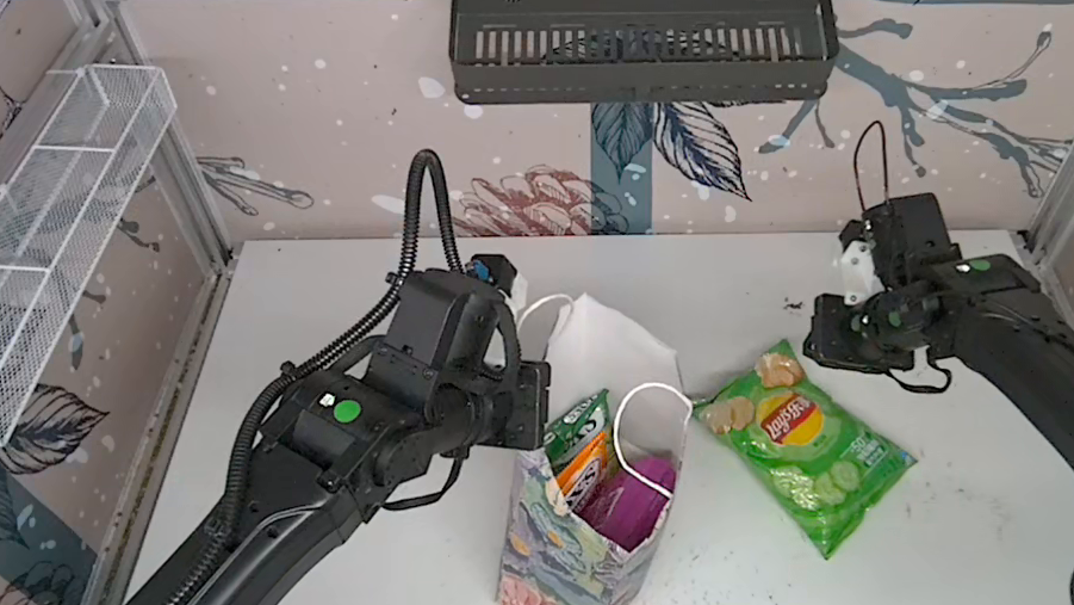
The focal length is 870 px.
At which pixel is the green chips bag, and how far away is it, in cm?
(793, 434), 96.9 cm
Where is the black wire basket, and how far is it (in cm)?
(565, 45), 106.7 cm
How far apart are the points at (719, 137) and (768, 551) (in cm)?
54.1
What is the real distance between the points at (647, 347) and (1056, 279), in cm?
77.2
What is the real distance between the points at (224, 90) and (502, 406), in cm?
69.0
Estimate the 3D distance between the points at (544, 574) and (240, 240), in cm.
74.7
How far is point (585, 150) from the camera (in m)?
1.167
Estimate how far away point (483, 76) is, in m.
0.912
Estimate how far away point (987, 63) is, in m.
1.063
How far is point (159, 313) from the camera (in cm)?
117.2
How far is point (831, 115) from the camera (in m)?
1.127
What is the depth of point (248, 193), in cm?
121.2
